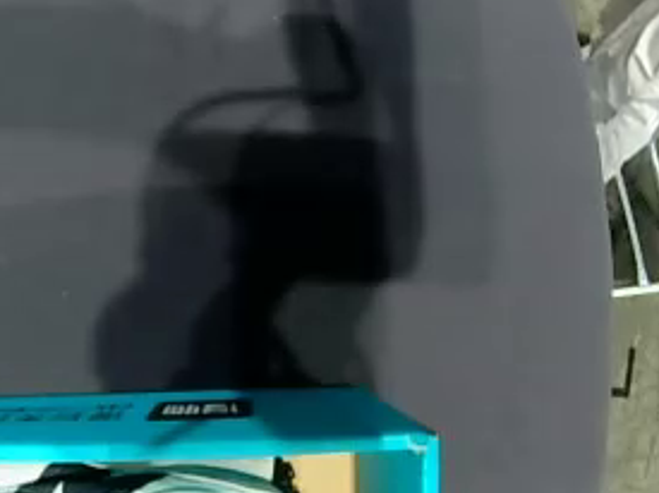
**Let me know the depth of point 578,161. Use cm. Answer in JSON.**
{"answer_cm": 41.2}

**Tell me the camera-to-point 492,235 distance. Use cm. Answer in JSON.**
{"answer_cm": 38.5}

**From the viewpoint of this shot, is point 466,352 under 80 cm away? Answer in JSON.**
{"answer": true}

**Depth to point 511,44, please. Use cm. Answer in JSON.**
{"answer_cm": 41.6}

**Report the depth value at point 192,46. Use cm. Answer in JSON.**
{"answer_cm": 36.4}

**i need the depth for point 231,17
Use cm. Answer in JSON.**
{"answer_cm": 37.3}

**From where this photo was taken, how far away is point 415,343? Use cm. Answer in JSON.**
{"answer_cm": 36.2}

